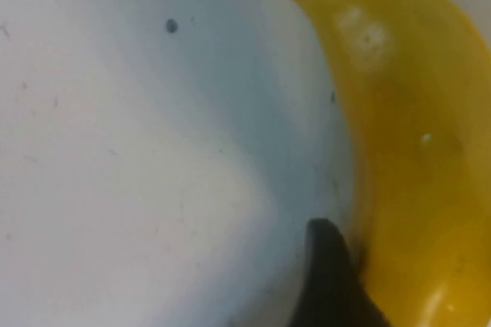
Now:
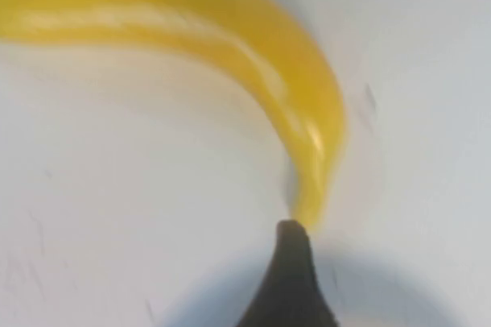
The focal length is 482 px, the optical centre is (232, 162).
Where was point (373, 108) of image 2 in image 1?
out of view
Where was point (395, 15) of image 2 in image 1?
out of view
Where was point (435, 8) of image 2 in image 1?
out of view
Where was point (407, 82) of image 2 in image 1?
out of view
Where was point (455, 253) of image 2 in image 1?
out of view
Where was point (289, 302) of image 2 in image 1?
on the gripper
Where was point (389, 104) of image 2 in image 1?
out of view
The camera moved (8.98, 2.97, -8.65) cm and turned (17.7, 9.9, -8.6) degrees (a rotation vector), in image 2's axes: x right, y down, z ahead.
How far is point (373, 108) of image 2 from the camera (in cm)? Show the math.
Match in image 1: out of view, so can't triangulate
Depth by eye ≈ 23.1 cm
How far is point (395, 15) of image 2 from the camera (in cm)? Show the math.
Match in image 1: out of view, so can't triangulate
Depth by eye ≈ 23.1 cm
